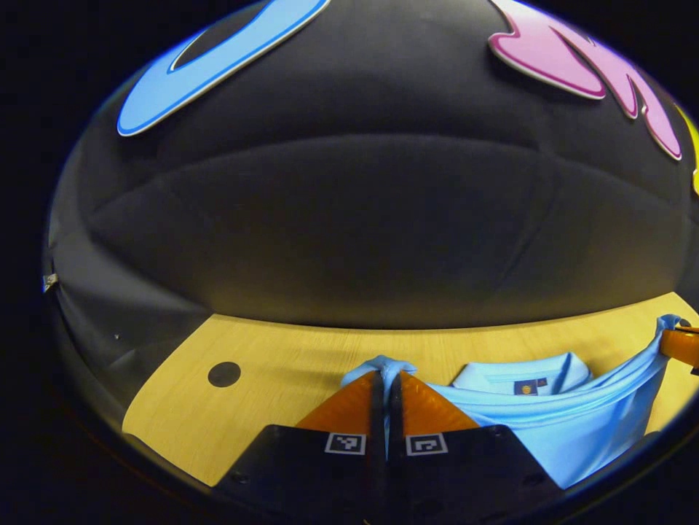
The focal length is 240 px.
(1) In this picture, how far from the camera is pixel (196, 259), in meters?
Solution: The camera sees pixel (196, 259) at a depth of 0.255 m.
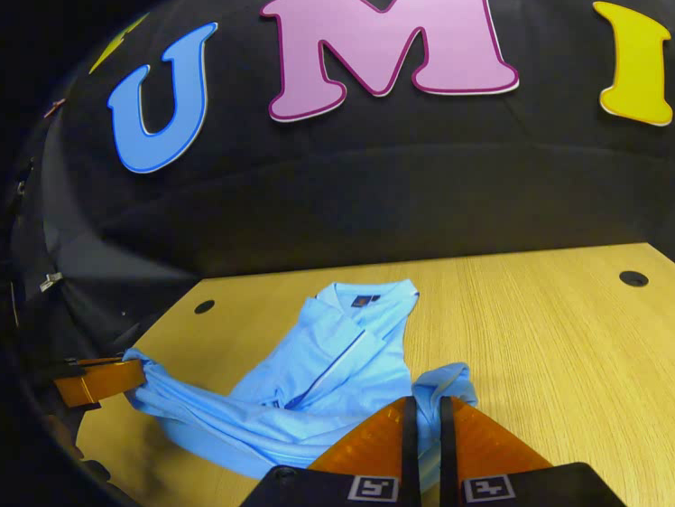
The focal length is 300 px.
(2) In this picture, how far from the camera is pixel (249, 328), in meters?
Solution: The camera sees pixel (249, 328) at a depth of 0.456 m.
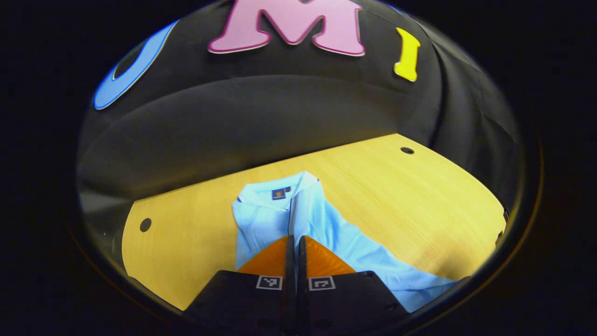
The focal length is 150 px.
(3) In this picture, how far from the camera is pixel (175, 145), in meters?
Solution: The camera sees pixel (175, 145) at a depth of 0.227 m.
